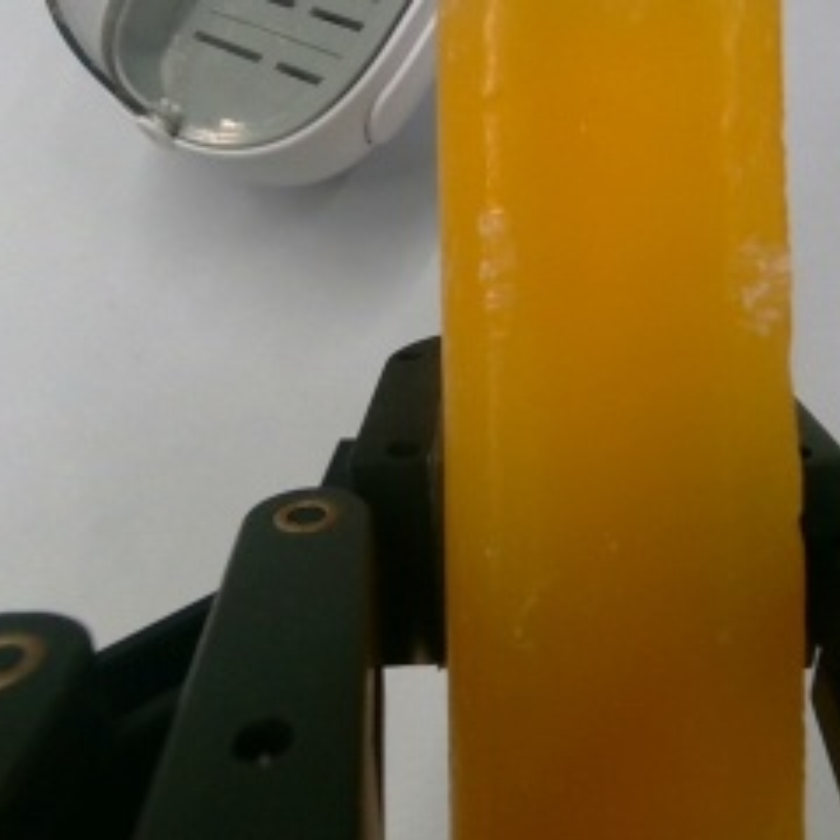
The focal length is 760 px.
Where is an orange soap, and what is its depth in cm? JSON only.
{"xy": [624, 470], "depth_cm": 7.1}
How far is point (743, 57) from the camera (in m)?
0.07
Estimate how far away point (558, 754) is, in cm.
7.1
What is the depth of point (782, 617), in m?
0.07
